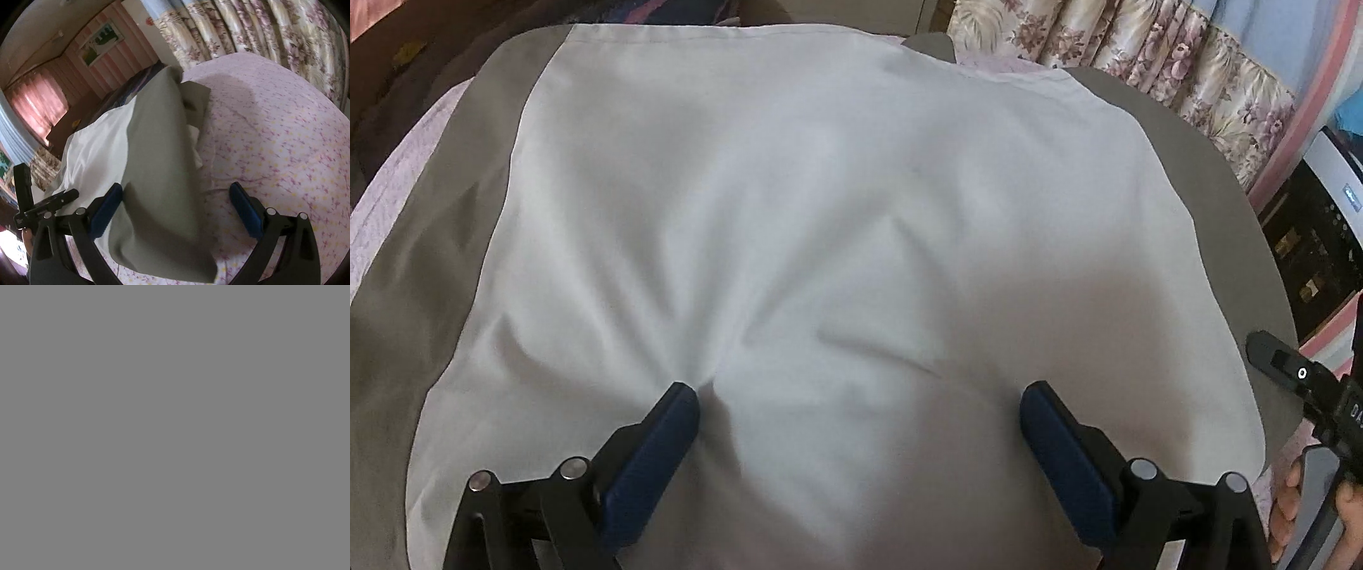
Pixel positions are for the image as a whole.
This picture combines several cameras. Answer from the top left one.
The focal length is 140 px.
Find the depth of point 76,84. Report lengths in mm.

2642

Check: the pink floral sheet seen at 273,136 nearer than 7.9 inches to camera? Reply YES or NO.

YES

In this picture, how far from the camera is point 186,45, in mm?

377

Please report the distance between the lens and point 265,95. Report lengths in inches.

6.6

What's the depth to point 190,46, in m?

0.378

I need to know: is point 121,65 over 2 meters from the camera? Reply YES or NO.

YES

